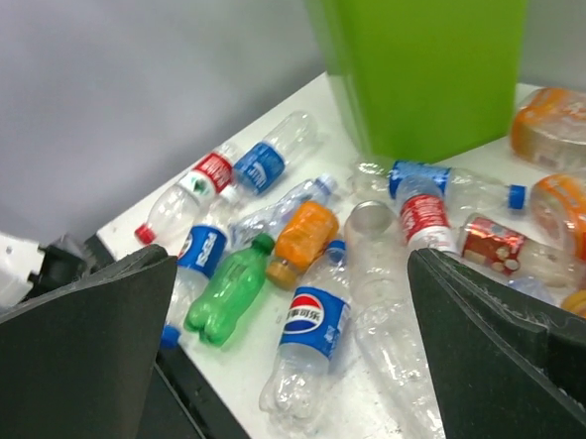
1. Would you mind estimating how wide the label seen at [317, 315] is? Answer in centimeters.
6.2
2. What would a ruler say the stubby orange bottle seen at [311, 230] is, lengthwise? Answer in centimeters.
12.0
3. What does the stubby orange bottle seen at [311, 230] measure across? Answer in centimeters.
5.5
